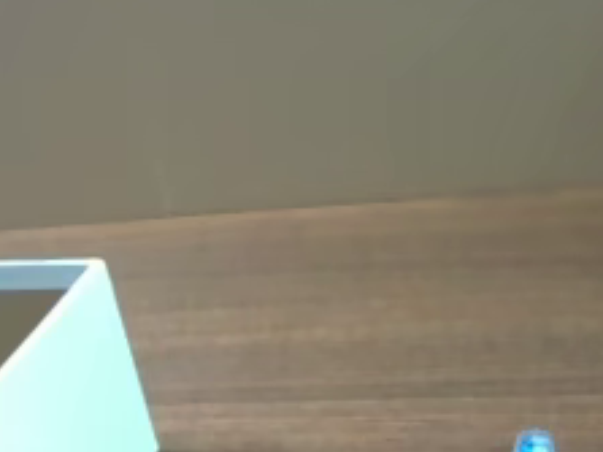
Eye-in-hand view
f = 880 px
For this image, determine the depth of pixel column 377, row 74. Roughly 58.6 centimetres.
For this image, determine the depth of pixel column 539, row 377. Roughly 41.6 centimetres.
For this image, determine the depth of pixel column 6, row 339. Roughly 39.5 centimetres.
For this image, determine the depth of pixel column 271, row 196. Roughly 64.2 centimetres.
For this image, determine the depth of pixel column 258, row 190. Roughly 64.2 centimetres.
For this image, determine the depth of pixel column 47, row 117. Roughly 64.0 centimetres.
